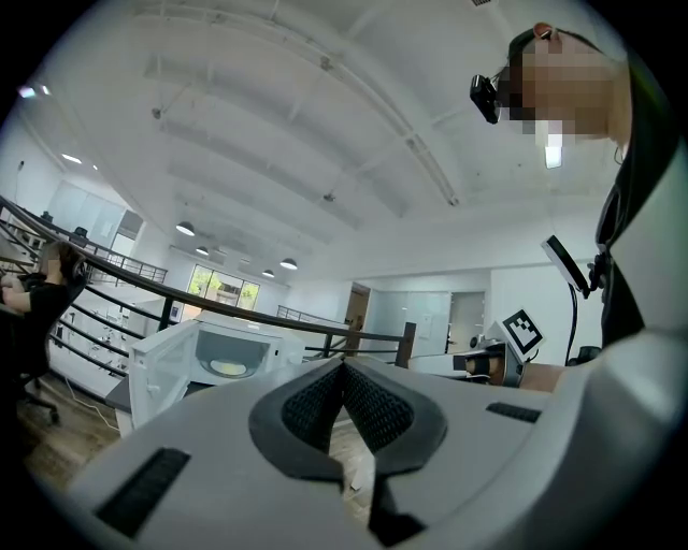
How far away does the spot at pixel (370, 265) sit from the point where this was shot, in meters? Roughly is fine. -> Roughly 3.91 meters.
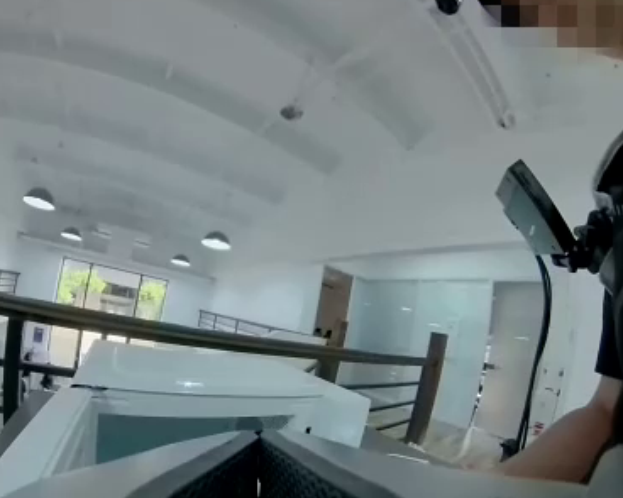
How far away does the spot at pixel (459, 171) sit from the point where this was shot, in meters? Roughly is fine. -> Roughly 2.98 meters.
